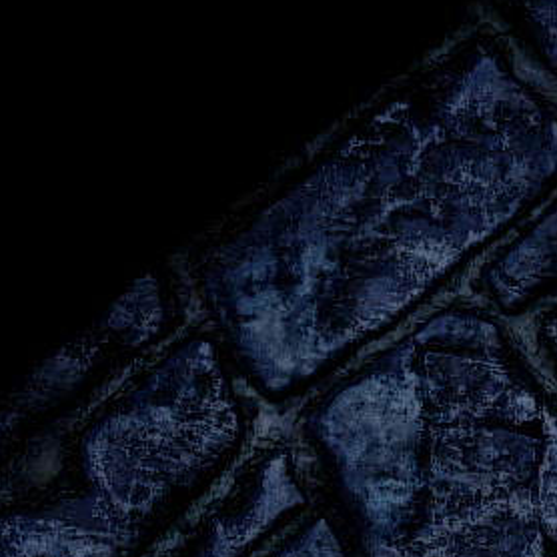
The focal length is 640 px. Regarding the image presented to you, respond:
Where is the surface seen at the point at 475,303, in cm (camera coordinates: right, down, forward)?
(59, 9, 196)

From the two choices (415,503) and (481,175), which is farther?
(481,175)

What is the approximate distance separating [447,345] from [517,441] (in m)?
0.35

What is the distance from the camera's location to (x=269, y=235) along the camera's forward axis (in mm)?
2012

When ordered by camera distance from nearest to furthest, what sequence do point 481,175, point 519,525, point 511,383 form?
point 519,525 → point 511,383 → point 481,175

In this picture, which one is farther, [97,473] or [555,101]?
[555,101]

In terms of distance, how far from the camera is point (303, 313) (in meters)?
1.94

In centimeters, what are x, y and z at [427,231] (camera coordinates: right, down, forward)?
(45, -13, 202)

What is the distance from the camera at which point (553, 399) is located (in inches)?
73.5

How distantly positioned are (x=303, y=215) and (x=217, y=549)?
103 cm

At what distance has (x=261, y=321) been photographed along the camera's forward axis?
1.93m

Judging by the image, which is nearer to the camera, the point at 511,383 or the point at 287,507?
the point at 287,507

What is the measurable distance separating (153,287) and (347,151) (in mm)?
725

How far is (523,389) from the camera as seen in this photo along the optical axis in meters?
1.88

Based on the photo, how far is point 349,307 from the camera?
6.39 feet

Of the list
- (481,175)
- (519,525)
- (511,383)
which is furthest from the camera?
(481,175)

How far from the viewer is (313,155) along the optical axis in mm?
2091

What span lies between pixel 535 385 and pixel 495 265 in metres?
0.38

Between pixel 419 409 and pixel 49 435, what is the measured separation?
109 cm

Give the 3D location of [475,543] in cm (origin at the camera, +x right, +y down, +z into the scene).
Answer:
(57, 77, 173)

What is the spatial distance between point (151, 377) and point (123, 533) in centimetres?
46

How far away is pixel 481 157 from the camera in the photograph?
2.10m

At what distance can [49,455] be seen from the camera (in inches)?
70.9
